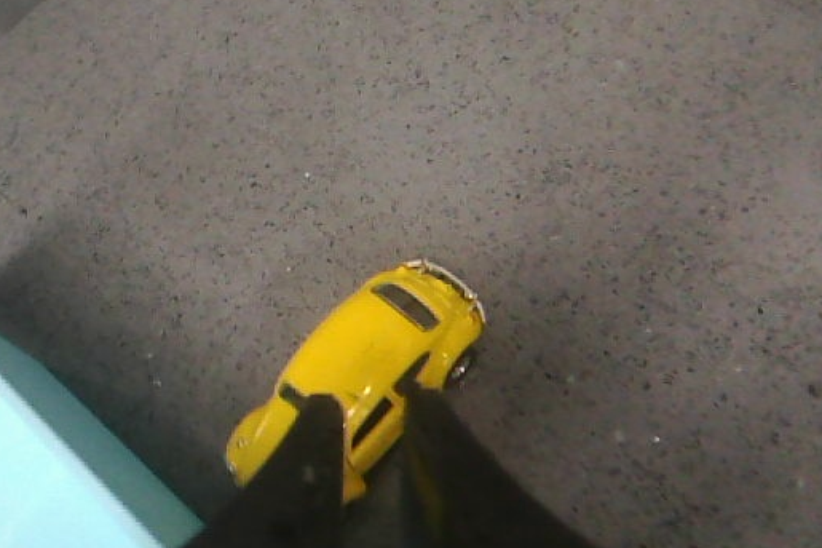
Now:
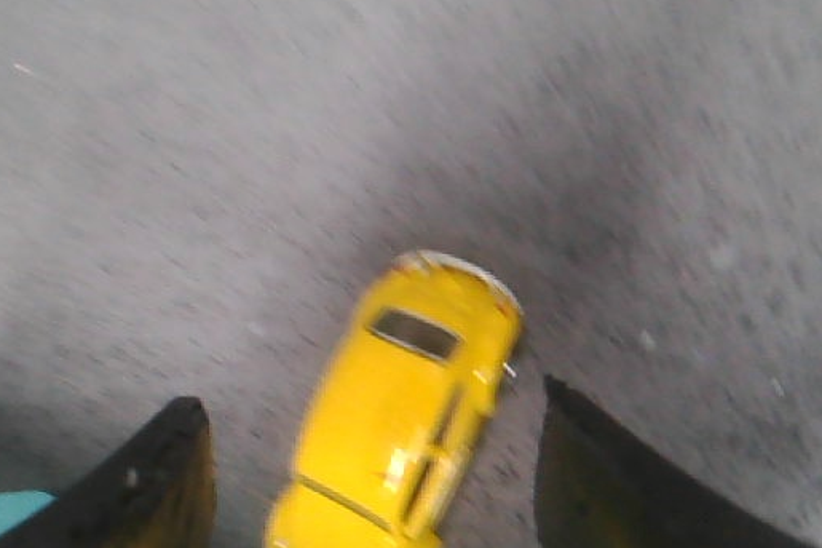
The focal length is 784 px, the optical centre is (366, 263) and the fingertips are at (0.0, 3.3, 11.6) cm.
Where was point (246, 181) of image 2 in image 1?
[298, 171]
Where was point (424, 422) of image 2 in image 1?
[394, 369]
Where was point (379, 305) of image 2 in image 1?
[381, 280]
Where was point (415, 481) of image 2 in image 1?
[374, 412]
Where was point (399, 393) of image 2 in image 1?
[382, 341]
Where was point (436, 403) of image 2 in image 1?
[408, 356]
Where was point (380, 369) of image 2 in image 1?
[373, 319]
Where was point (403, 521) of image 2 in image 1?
[351, 444]
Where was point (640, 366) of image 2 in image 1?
[560, 398]
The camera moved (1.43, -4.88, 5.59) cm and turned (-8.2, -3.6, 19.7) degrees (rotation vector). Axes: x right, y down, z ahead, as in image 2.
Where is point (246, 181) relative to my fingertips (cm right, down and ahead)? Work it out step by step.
Match in image 1: (298, 171)
Lens distortion: small
Without the rotation = (298, 171) rotated by (8.2, 3.6, -19.7) degrees = (299, 78)
Shift in y = 78 - 181 = -103 px
Pixels from centre = 78 - 263 = -185 px
Depth = (focal length × move down - pixels from centre × move ahead) / shift = (784 × (-4.88) - (-185) × 5.59) / (-103) = (-3825.92 - (-1034.15)) / (-103) = -2791.77 / (-103) = 27.1 cm
Right of the camera = (x - centre x) × depth / focal length = (246 - 366) × 27.1 / 784 = -4.1 cm
Down from the camera = (y - centre y) × depth / focal length = (181 - 263) × 27.1 / 784 = -2.8 cm
Offset = (right, down, depth) - fingertips = (-4.1, -2.8, 27.1) - (0.0, 3.3, 11.6) = (-4.1, -6.1, 15.5) cm
Between the fingers? no
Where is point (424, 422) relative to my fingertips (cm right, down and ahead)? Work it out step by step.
Match in image 1: (394, 369)
Lens distortion: small
Without the rotation = (394, 369) rotated by (8.2, 3.6, -19.7) degrees = (457, 235)
Shift in y = 235 - 422 = -187 px
Pixels from centre = 235 - 263 = -28 px
Depth = (focal length × move down - pixels from centre × move ahead) / shift = (784 × (-4.88) - (-28) × 5.59) / (-187) = (-3825.92 - (-156.52)) / (-187) = -3669.4 / (-187) = 19.6 cm
Right of the camera = (x - centre x) × depth / focal length = (424 - 366) × 19.6 / 784 = 1.5 cm
Down from the camera = (y - centre y) × depth / focal length = (422 - 263) × 19.6 / 784 = 4.0 cm
Offset = (right, down, depth) - fingertips = (1.5, 4.0, 19.6) - (0.0, 3.3, 11.6) = (1.5, 0.7, 8.0) cm
Between the fingers? no
